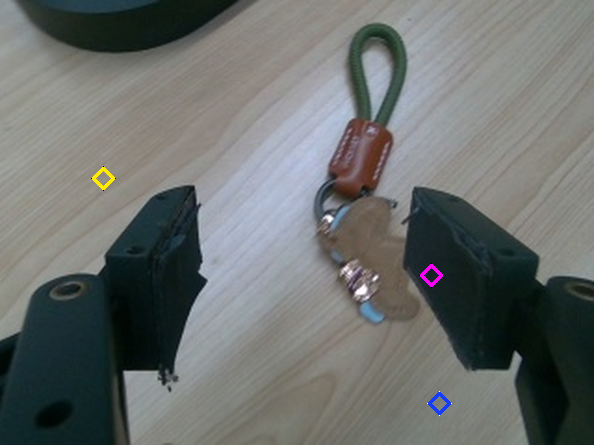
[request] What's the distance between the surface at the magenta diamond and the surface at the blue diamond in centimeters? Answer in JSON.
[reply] {"value_cm": 10.6}
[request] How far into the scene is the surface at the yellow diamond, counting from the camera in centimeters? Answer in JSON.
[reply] {"value_cm": 20.6}
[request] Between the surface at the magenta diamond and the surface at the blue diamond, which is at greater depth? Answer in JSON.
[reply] {"value": "surface at the blue diamond"}
